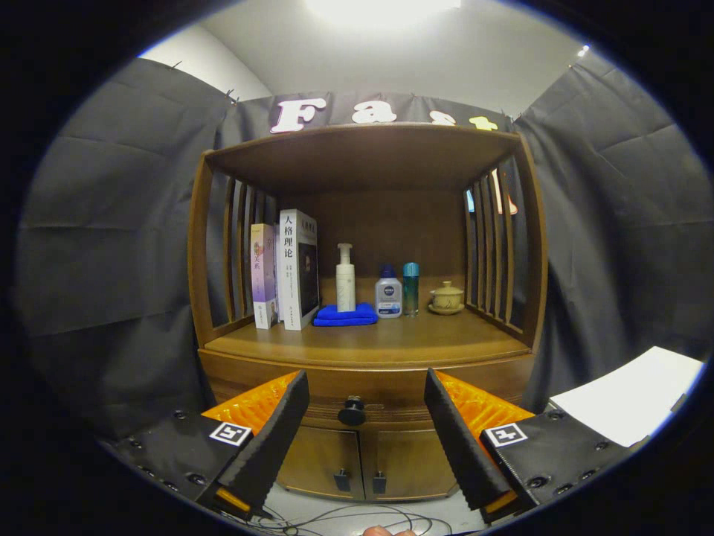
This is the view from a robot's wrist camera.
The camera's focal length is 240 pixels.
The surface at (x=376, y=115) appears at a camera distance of 113.0 cm.
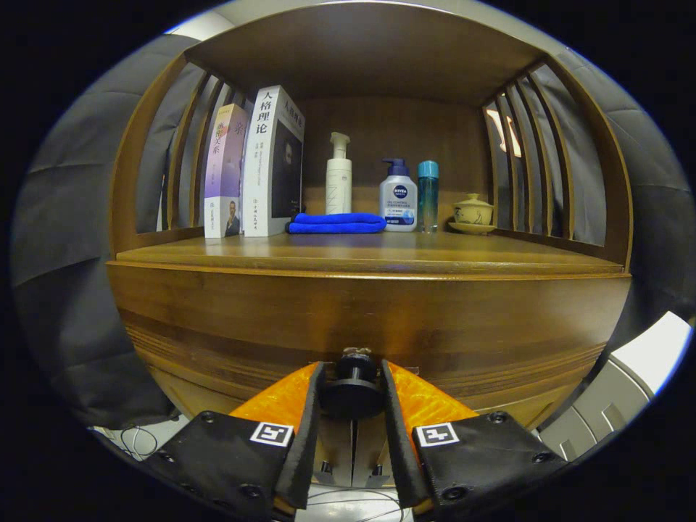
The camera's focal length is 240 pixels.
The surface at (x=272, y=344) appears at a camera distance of 14.9 cm.
